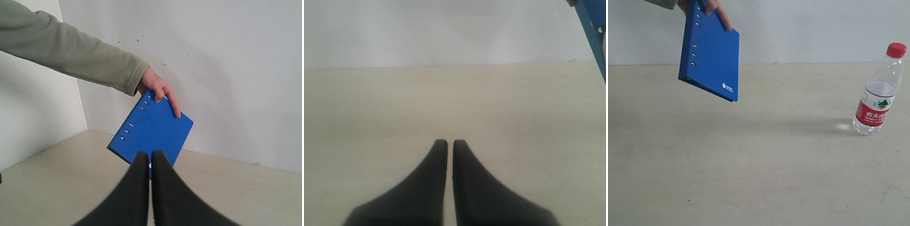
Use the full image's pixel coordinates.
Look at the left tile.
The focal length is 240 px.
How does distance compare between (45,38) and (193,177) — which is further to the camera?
(193,177)

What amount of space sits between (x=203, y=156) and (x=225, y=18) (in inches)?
17.65

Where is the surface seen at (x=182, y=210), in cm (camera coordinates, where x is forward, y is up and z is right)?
(7.1, -2.8, 0.9)

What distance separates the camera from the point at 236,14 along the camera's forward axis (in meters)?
0.619

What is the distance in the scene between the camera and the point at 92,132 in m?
1.163

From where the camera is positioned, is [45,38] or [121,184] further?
[45,38]

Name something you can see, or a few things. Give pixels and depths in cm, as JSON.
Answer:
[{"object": "binder", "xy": [153, 132], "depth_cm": 50.8}, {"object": "grey-green sleeve", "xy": [62, 51], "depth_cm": 45.8}]

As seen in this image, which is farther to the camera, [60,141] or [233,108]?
[60,141]

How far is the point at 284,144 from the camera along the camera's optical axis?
0.664m

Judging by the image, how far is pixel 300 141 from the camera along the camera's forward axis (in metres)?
0.639

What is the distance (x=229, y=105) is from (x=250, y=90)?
2.98 inches

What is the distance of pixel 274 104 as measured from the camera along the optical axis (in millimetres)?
643

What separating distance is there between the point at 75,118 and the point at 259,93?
81.0cm

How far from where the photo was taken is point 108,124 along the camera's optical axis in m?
1.071

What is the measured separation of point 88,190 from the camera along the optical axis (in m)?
0.721

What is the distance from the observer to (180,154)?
2.825 ft

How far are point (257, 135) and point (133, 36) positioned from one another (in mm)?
508

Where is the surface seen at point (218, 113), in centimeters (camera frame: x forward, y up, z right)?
(74.0, -0.2, 20.8)
